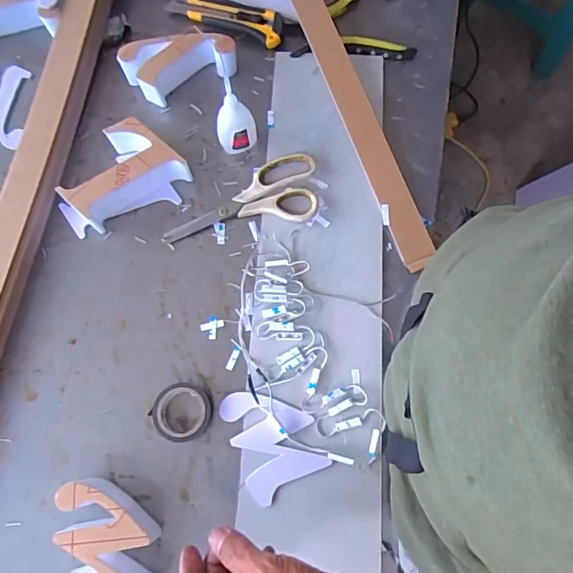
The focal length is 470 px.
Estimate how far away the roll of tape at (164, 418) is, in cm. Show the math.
Edges: (148, 413), (212, 413)
Physical span ≈ 6.5 cm
Span in pixels = 212 − 148 = 64 px
Depth = focal length × physical span ÷ span in pixels = 470 × 6.5 ÷ 64 = 47.7 cm
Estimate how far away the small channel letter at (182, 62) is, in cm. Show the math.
Edges: (128, 83), (229, 36)
Physical span ≈ 13.8 cm
Span in pixels = √((229 − 128)² + (83 − 36)²) = 111 px
Depth = focal length × physical span ÷ span in pixels = 470 × 13.8 ÷ 111 = 58.4 cm
